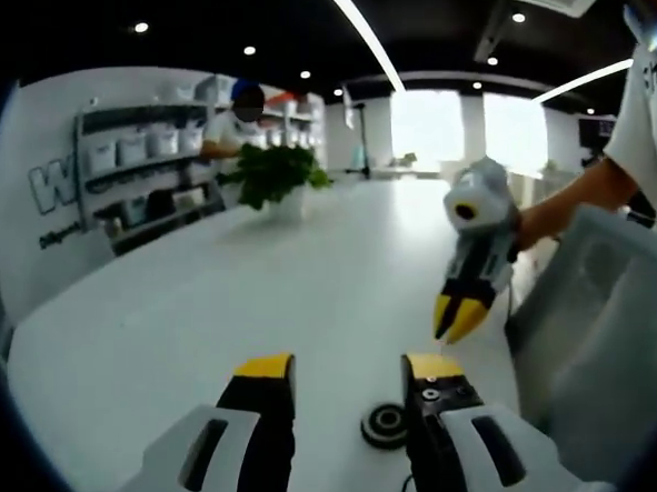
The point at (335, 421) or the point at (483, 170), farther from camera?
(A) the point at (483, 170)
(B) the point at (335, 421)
(A)
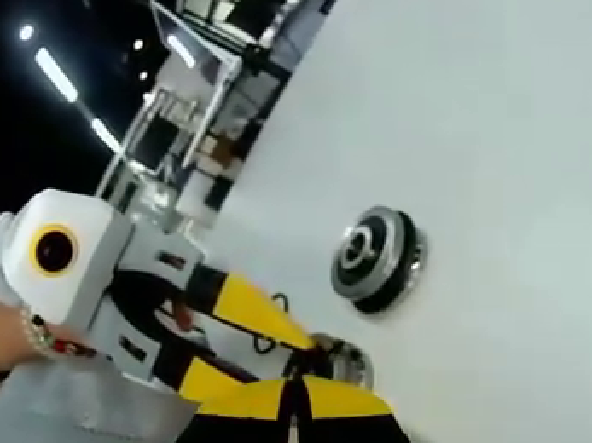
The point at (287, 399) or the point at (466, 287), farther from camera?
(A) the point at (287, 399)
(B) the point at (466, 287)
(B)
